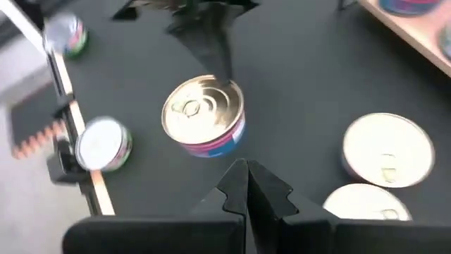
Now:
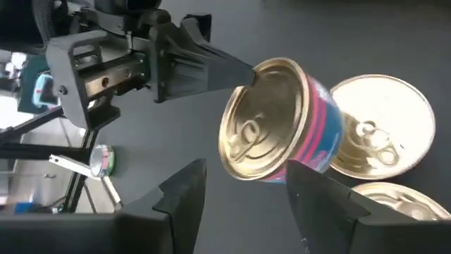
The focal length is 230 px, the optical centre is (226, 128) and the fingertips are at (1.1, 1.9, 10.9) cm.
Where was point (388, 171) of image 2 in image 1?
[387, 184]
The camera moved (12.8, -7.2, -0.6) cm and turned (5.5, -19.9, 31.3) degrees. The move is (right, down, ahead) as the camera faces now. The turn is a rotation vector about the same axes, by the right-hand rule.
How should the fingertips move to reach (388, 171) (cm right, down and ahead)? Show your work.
In image 1: (387, 184)
Lens distortion: small
Corrected for the turn = (387, 184) rotated by (-5.5, 19.9, -31.3) degrees = (571, 74)
Disparity in x = 571 - 388 = 183 px
Pixels from centre = 571 - 226 = 345 px
Depth = (focal length * move right - pixels from centre * move ahead) / disparity = (230 * 12.8 - 345 * (-0.6)) / 183 = (2944 - (-207)) / 183 = 3151 / 183 = 17.2 cm
Right of the camera: about 12.3 cm
Down from the camera: about 3.3 cm
Offset = (right, down, depth) - fingertips = (12.3, 3.3, 17.2) - (1.1, 1.9, 10.9) = (11.2, 1.4, 6.3) cm
Would closing now pinch that exact spot? no
